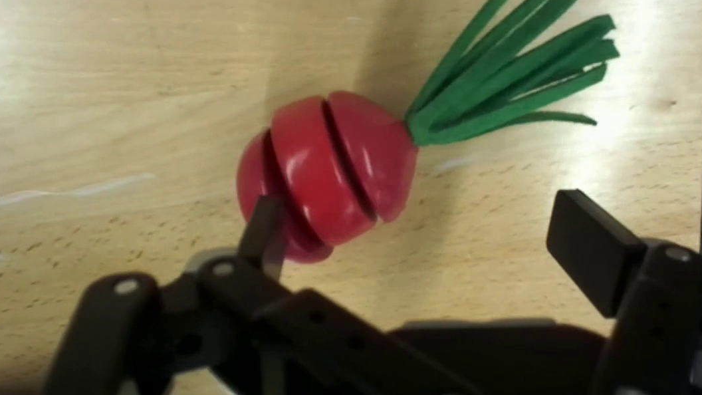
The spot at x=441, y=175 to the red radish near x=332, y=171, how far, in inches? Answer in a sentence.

A string stretched from the spot at x=441, y=175 to the red radish near x=332, y=171 would measure 2.5 inches.

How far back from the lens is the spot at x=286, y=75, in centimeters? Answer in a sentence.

The spot at x=286, y=75 appears at a camera distance of 18.7 centimeters.

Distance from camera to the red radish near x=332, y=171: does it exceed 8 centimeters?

Yes

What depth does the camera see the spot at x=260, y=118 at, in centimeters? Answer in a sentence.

The estimated depth of the spot at x=260, y=118 from the camera is 19.1 centimeters.

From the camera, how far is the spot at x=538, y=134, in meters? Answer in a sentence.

Looking through the camera, the spot at x=538, y=134 is about 0.196 meters away.

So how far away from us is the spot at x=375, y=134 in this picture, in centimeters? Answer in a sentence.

In this image, the depth of the spot at x=375, y=134 is roughly 15.6 centimeters.

